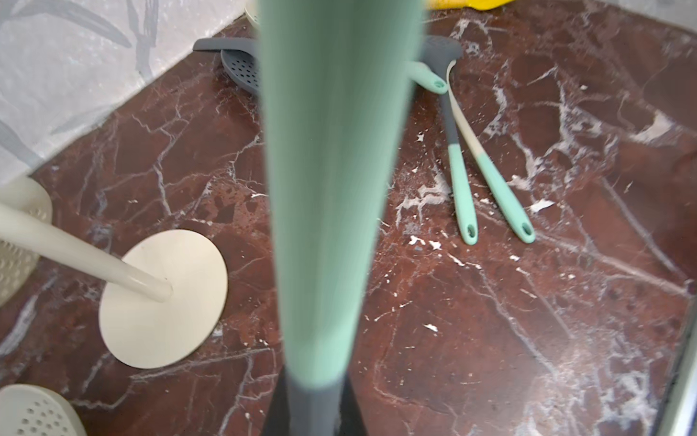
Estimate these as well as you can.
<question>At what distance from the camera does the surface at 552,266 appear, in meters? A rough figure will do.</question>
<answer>Approx. 0.36 metres.</answer>
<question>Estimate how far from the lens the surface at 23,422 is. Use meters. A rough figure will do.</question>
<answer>Approx. 0.28 metres.</answer>
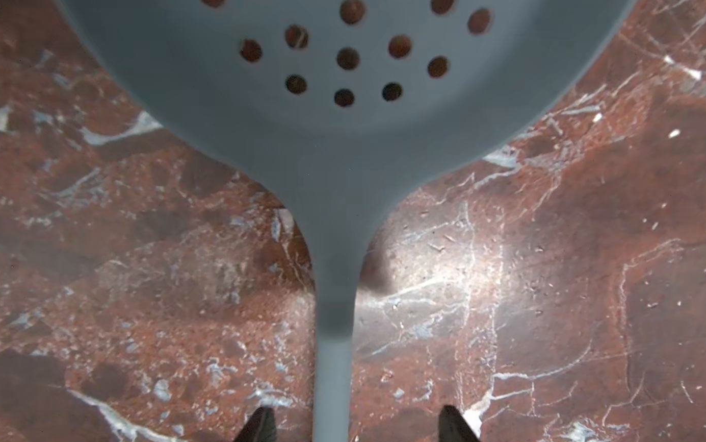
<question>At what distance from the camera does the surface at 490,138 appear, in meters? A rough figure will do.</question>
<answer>Approx. 0.09 metres.</answer>
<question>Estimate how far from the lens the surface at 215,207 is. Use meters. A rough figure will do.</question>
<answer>Approx. 0.10 metres.</answer>
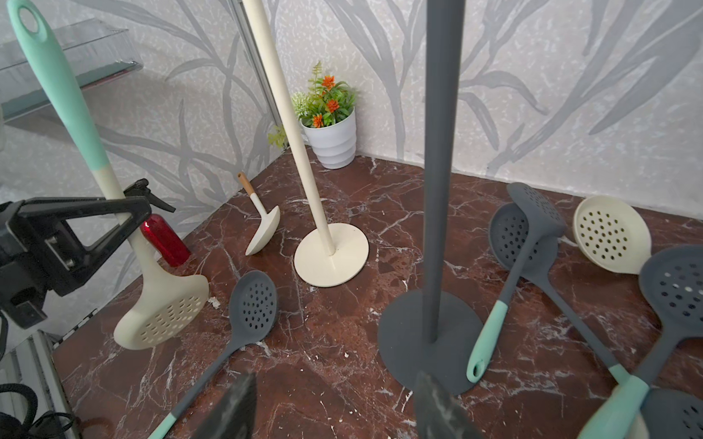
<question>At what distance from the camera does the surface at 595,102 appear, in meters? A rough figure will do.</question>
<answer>Approx. 0.46 metres.</answer>
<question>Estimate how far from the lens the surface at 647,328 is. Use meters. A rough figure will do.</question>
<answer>Approx. 0.36 metres.</answer>
